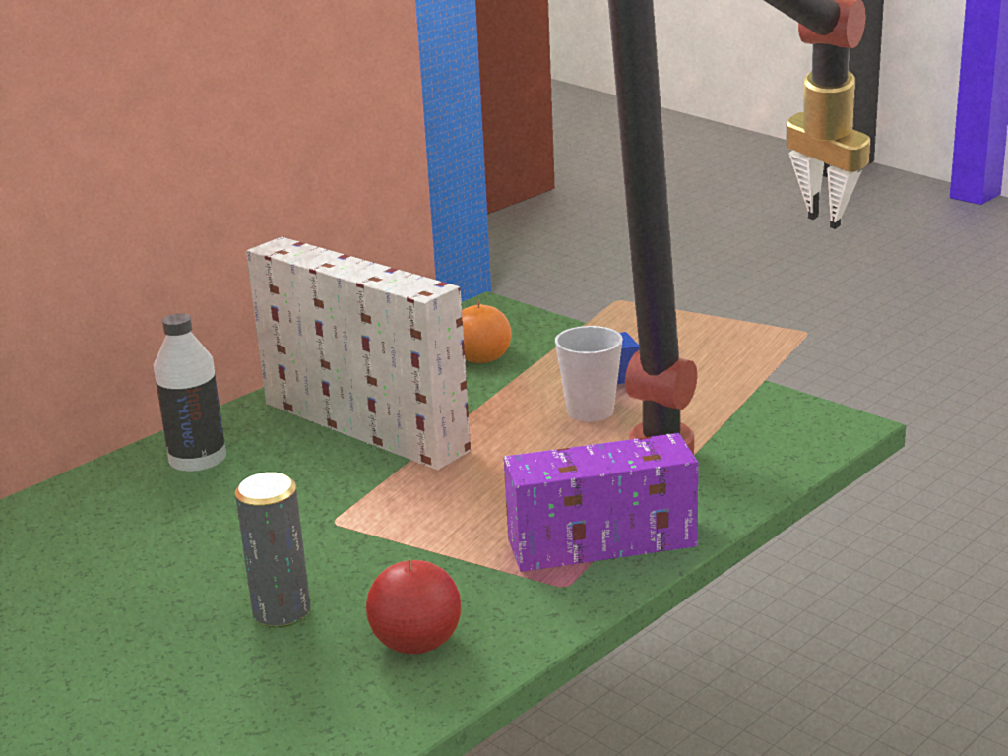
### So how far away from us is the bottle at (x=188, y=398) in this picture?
1.58 metres

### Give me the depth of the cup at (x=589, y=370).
1.64 metres

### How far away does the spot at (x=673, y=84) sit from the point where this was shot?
5.35 metres

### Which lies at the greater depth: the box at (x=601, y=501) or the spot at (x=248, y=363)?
the spot at (x=248, y=363)

